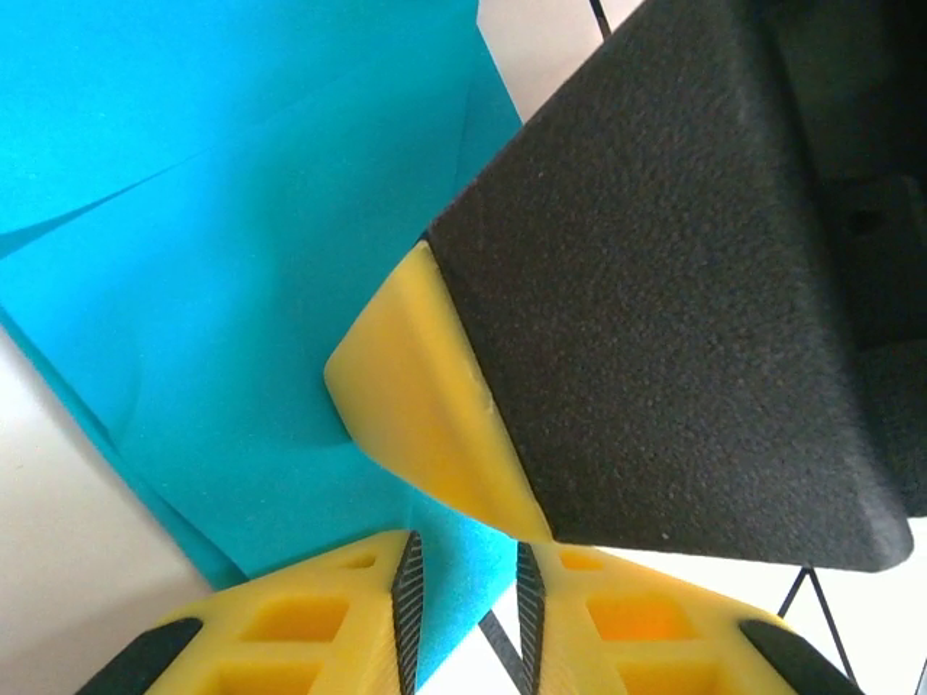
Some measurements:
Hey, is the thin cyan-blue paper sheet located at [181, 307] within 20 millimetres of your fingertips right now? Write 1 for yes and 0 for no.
0
